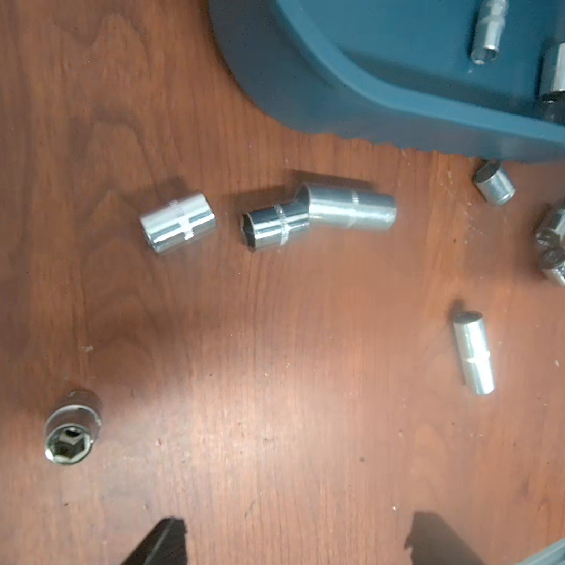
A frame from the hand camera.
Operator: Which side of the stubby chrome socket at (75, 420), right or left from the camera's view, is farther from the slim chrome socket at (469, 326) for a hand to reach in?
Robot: left
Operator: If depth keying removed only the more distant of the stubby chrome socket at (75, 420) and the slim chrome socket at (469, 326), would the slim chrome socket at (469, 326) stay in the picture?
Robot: no
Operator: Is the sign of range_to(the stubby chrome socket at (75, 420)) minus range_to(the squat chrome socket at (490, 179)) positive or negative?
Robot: negative
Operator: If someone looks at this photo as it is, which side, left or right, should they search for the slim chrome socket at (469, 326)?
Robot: right
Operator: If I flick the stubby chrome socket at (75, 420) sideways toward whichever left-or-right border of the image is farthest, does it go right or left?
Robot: right
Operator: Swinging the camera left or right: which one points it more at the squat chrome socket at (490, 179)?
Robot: right
